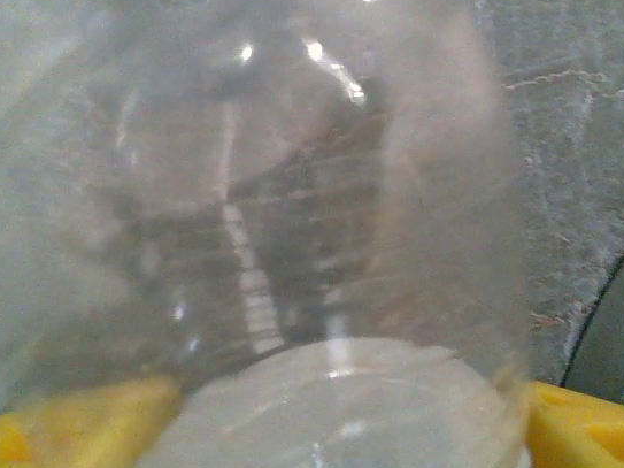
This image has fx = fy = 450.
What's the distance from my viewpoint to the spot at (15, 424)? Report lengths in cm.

7.2

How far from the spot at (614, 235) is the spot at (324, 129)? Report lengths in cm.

9.0

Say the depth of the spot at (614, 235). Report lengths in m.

0.122

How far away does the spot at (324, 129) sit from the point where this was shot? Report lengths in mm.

93

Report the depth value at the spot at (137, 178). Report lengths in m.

0.085

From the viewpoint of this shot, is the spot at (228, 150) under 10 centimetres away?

Yes

